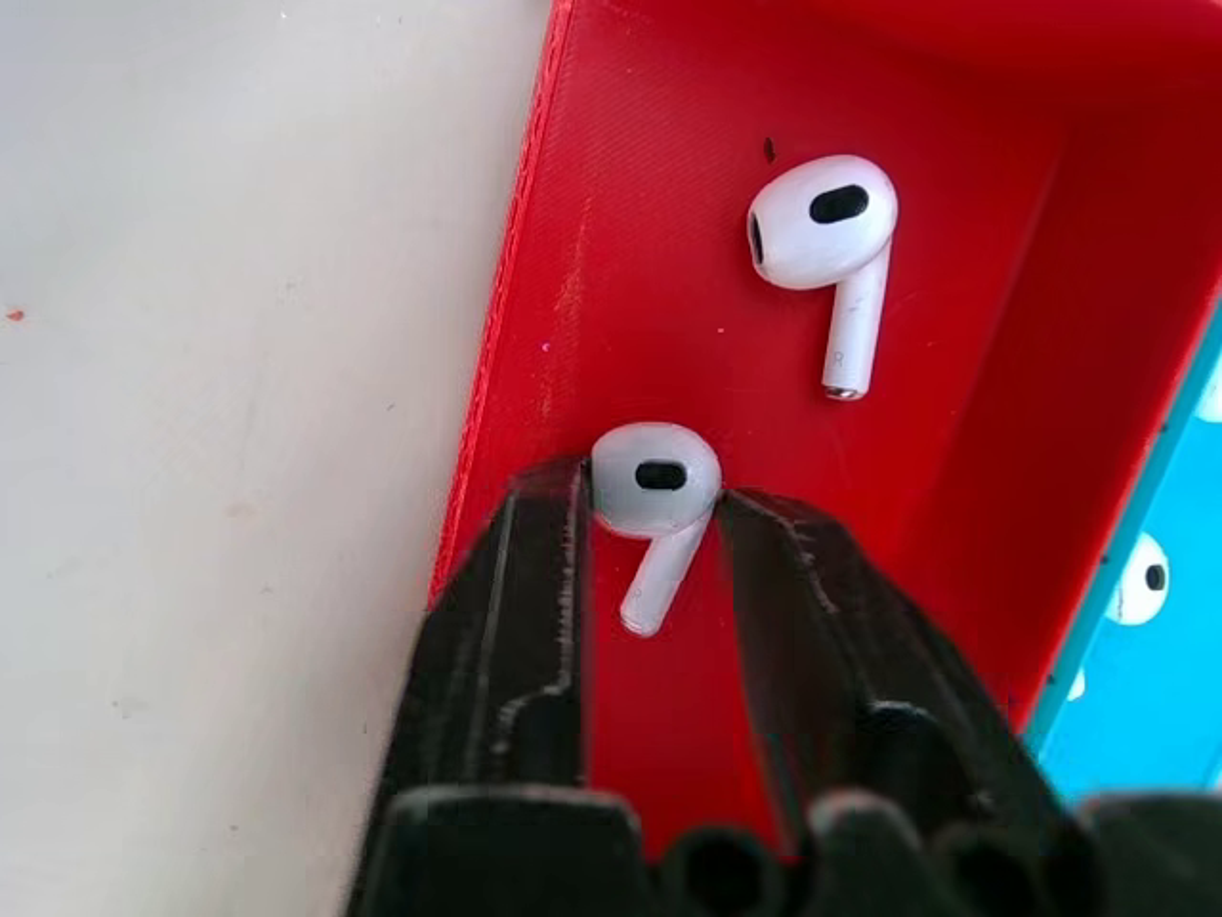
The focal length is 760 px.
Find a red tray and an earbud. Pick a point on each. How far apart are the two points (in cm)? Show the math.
Red tray: pixel (1045, 132), depth ≈ 10.3 cm
Earbud: pixel (821, 224), depth ≈ 9.3 cm
Difference across the image ≈ 3.8 cm
Depth difference = 10.3 - 9.3 = 1.0 cm
Distance = sqrt(difference across the image^2 + depth difference^2) = sqrt(3.8^2 + 1.0^2) = 3.9 cm
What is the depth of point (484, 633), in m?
0.063
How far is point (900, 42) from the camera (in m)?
0.096
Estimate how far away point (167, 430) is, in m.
0.098
